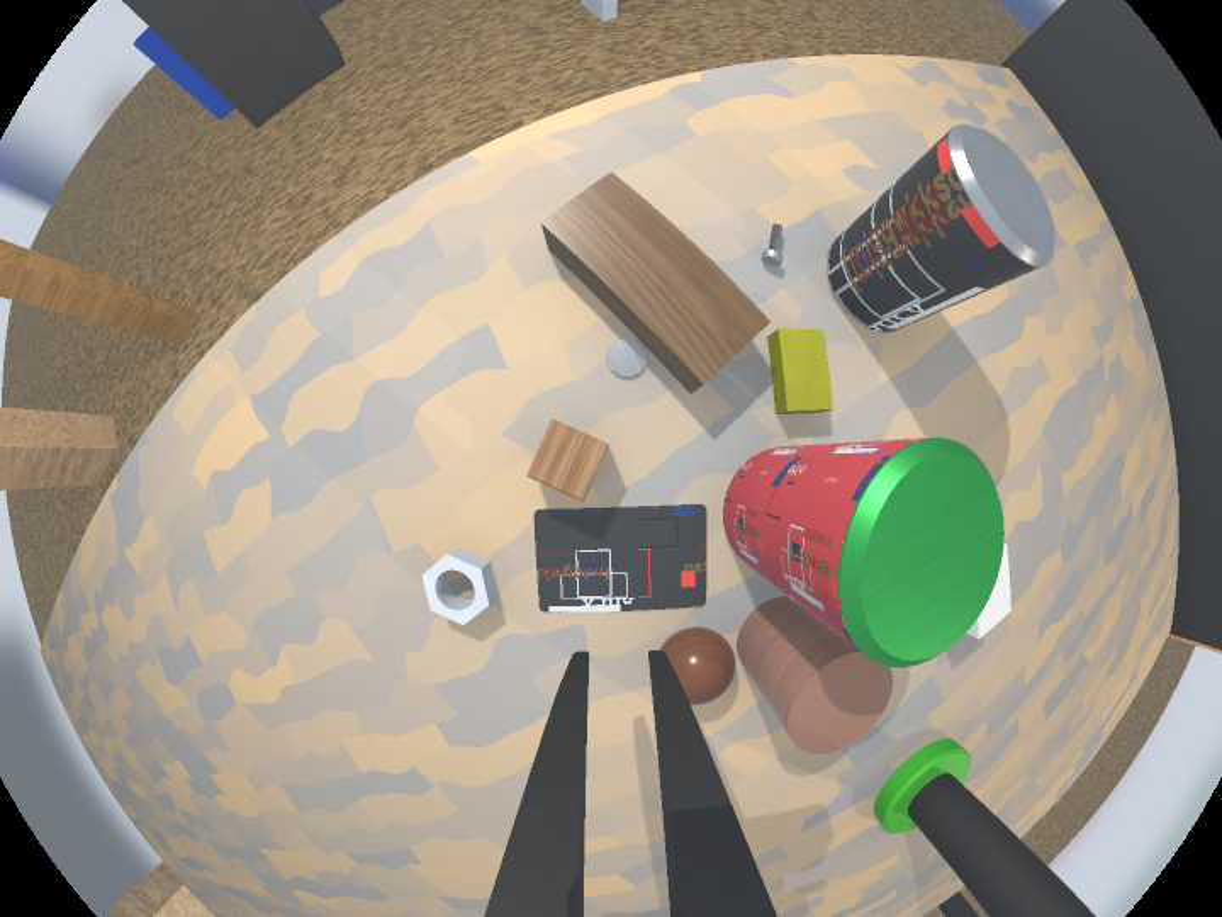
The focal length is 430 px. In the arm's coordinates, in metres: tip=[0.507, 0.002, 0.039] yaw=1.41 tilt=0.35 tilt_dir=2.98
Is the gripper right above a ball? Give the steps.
Ball: pixel (701, 663)
Spot straight below the gripper: (615, 589)
Gap right in the picture ≈ 0.038 m
Gap up in the picture ≈ -0.025 m
Picture right, in the arm's axes = (cos(yaw), sin(yaw)) = (cos(1.41), sin(1.41)) = (0.160, 0.987)
Picture up, in the arm's axes = (-sin(yaw), cos(yaw)) = (-0.987, 0.160)
Move = gap right × picture right + gap up × picture up = 0.038 × (0.160, 0.987) + (-0.025) × (-0.987, 0.160) = (0.031, 0.034) m
Goal = tip + move = (0.507, 0.002) + (0.031, 0.034) = (0.538, 0.036) m
Length of the move = √(0.031² + 0.034²) = 0.046 m
Lined up (within 0.02 m)? 0.046 ≥ 0.02, so no
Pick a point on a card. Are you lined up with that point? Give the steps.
Card: pixel (620, 557)
Spot straight below the gripper: (615, 589)
Gap right in the picture ≈ 0.002 m
Gap up in the picture ≈ 0.017 m
Picture right, in the arm's axes = (cos(yaw), sin(yaw)) = (cos(1.41), sin(1.41)) = (0.160, 0.987)
Picture up, in the arm's axes = (-sin(yaw), cos(yaw)) = (-0.987, 0.160)
Move = gap right × picture right + gap up × picture up = 0.002 × (0.160, 0.987) + 0.017 × (-0.987, 0.160) = (-0.016, 0.005) m
Goal = tip + move = (0.507, 0.002) + (-0.016, 0.005) = (0.491, 0.007) m
Length of the move = √((-0.016)² + 0.005²) = 0.017 m
Lined up (within 0.02 m)? 0.017 < 0.02, so yes
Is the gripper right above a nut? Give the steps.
Nut: pixel (450, 600)
Spot straight below the gripper: (615, 589)
Gap right in the picture ≈ -0.084 m
Gap up in the picture ≈ -0.006 m
Picture right, in the arm's axes = (cos(yaw), sin(yaw)) = (cos(1.41), sin(1.41)) = (0.160, 0.987)
Picture up, in the arm's axes = (-sin(yaw), cos(yaw)) = (-0.987, 0.160)
Move = gap right × picture right + gap up × picture up = -0.084 × (0.160, 0.987) + (-0.006) × (-0.987, 0.160) = (-0.008, -0.084) m
Goal = tip + move = (0.507, 0.002) + (-0.008, -0.084) = (0.499, -0.082) m
Length of the move = √((-0.008)² + (-0.084)²) = 0.084 m
Lined up (within 0.02 m)? 0.084 ≥ 0.02, so no
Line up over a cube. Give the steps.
Cube: pixel (567, 461)
Spot straight below the gripper: (615, 589)
Gap right in the picture ≈ -0.020 m
Gap up in the picture ≈ 0.066 m
Picture right, in the arm's axes = (cos(yaw), sin(yaw)) = (cos(1.41), sin(1.41)) = (0.160, 0.987)
Picture up, in the arm's axes = (-sin(yaw), cos(yaw)) = (-0.987, 0.160)
Move = gap right × picture right + gap up × picture up = -0.020 × (0.160, 0.987) + 0.066 × (-0.987, 0.160) = (-0.068, -0.009) m
Goal = tip + move = (0.507, 0.002) + (-0.068, -0.009) = (0.439, -0.007) m
Length of the move = √((-0.068)² + (-0.009)²) = 0.069 m
Lined up before moving (within 0.02 m)? 0.069 ≥ 0.02, so no
